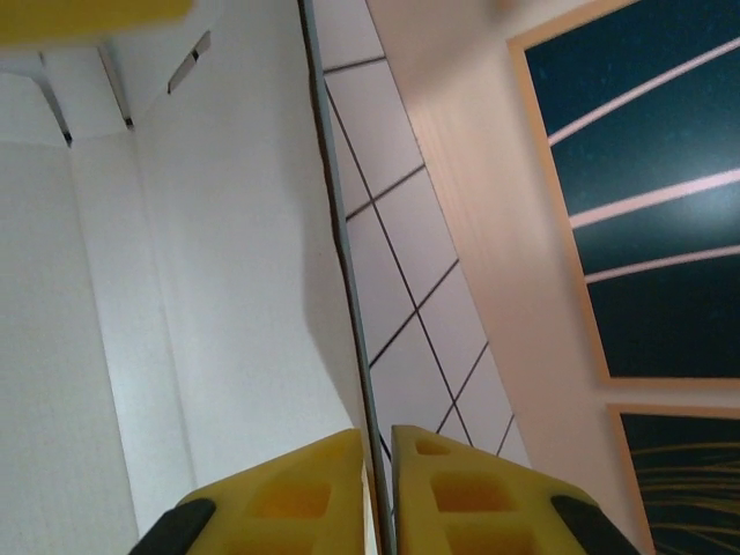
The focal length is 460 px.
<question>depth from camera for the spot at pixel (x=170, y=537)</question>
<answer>The camera is separated from the spot at pixel (x=170, y=537) by 0.056m.</answer>
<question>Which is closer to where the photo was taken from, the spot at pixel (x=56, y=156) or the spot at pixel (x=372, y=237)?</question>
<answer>Of the spot at pixel (x=56, y=156) and the spot at pixel (x=372, y=237), the camera is closer to the spot at pixel (x=56, y=156).</answer>
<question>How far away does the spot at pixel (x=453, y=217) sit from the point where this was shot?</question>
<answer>The spot at pixel (x=453, y=217) sits 0.440m from the camera.</answer>
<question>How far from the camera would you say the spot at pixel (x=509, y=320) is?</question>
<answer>The photo places the spot at pixel (x=509, y=320) at a depth of 0.464m.</answer>
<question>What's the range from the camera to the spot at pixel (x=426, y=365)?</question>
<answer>Along the camera's viewing axis, the spot at pixel (x=426, y=365) is 0.391m out.</answer>
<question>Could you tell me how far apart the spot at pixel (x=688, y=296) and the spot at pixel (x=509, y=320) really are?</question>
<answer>The distance from the spot at pixel (x=688, y=296) to the spot at pixel (x=509, y=320) is 0.154m.</answer>
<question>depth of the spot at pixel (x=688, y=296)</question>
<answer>In camera coordinates, the spot at pixel (x=688, y=296) has a depth of 0.368m.</answer>
